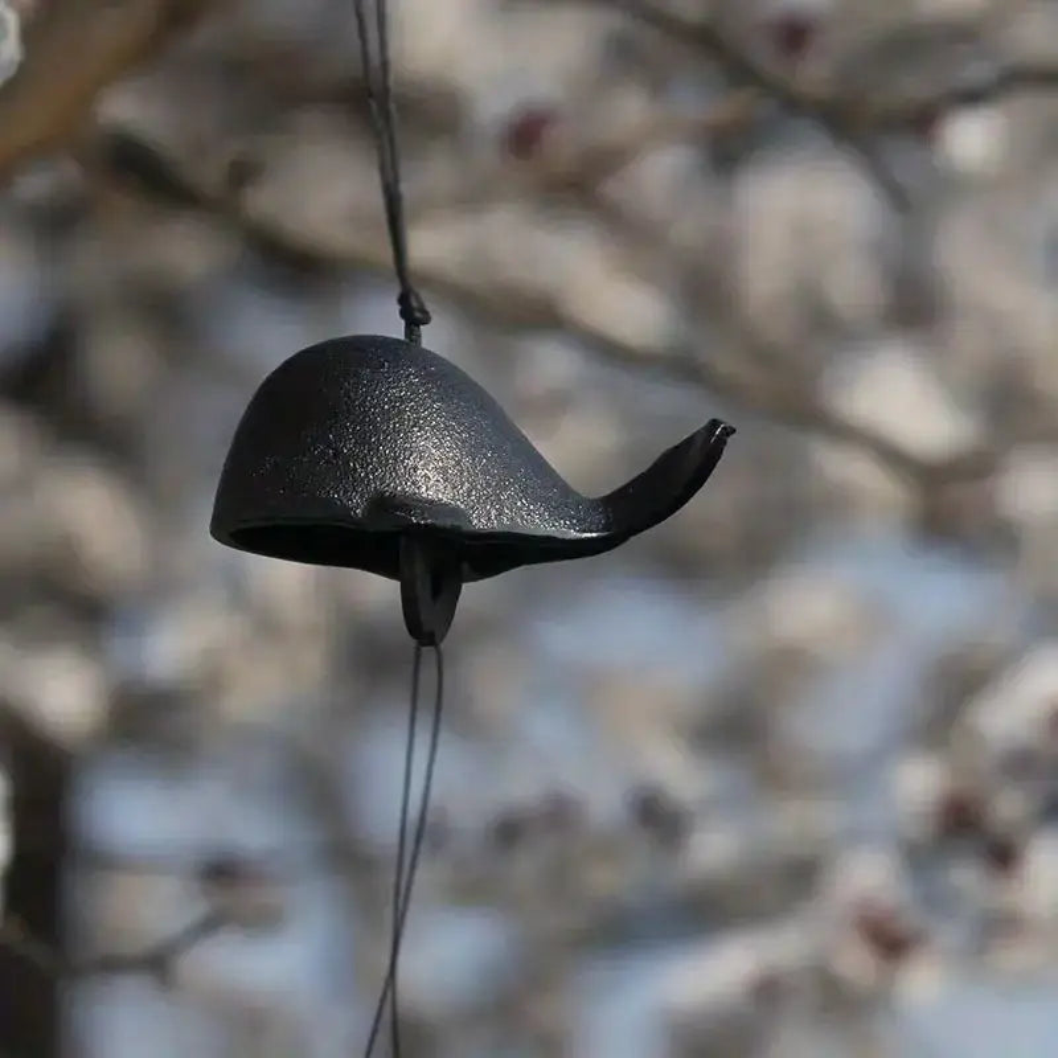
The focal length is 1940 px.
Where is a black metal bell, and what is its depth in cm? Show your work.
Position in the image: (421, 479)
Edges: (230, 455), (679, 507)
Span in pixels = √((679 − 230)² + (507 − 455)²) = 452 px
Physical span ≈ 6.2 cm
Depth = focal length × physical span ÷ span in pixels = 1940 × 6.2 ÷ 452 = 26.6 cm
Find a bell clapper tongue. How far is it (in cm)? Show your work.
Position in the image: (429, 587)
Edges: (425, 536), (431, 646)
Span in pixels = √((431 − 425)² + (646 − 536)²) = 110 px
Physical span ≈ 1.5 cm
Depth = focal length × physical span ÷ span in pixels = 1940 × 1.5 ÷ 110 = 26.5 cm
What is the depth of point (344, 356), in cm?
27.6
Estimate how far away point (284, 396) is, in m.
0.275
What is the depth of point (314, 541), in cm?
30.4
